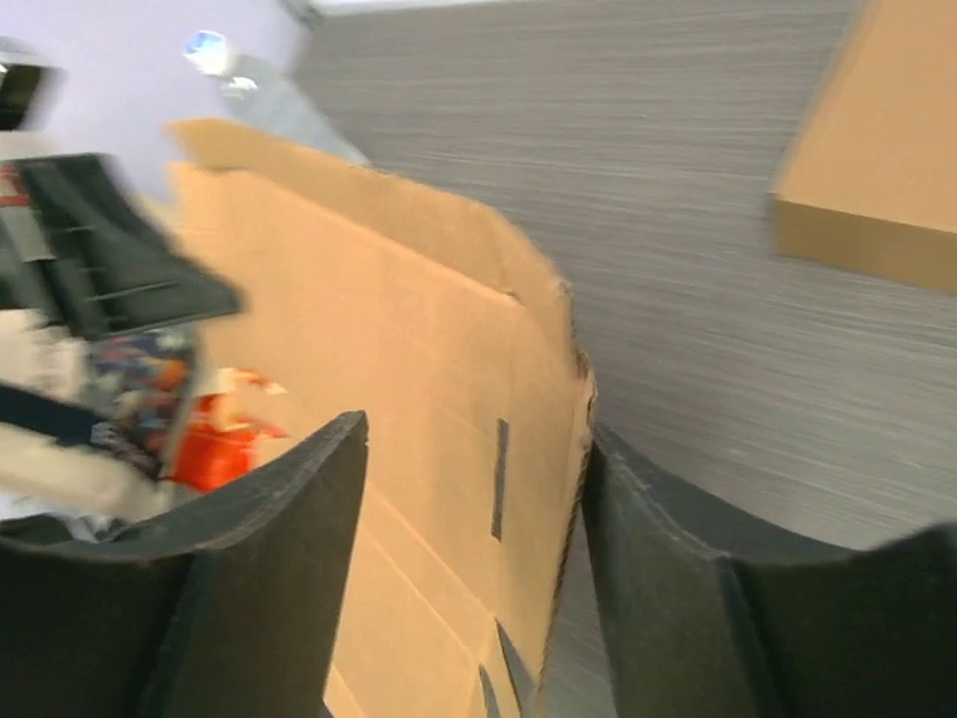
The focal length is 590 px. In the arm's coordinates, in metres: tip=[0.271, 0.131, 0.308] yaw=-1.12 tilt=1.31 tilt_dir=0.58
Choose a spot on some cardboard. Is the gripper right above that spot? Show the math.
Cardboard: at (865, 202)
Where the gripper would land: (666, 543)
Offset right in the picture ≈ 0.149 m
Offset up in the picture ≈ 0.184 m
Picture right, in the arm's axes = (cos(yaw), sin(yaw)) = (cos(-1.12), sin(-1.12)) = (0.436, -0.900)
Picture up, in the arm's axes = (-sin(yaw), cos(yaw)) = (0.900, 0.436)
Move = offset right × picture right + offset up × picture up = 0.149 × (0.436, -0.900) + 0.184 × (0.900, 0.436) = (0.231, -0.054) m
Target = tip + move = (0.271, 0.131) + (0.231, -0.054) = (0.502, 0.077) m
Distance to move = √(0.231² + (-0.054)²) = 0.237 m
Lined up (within 0.02 m)? 0.237 ≥ 0.02, so no
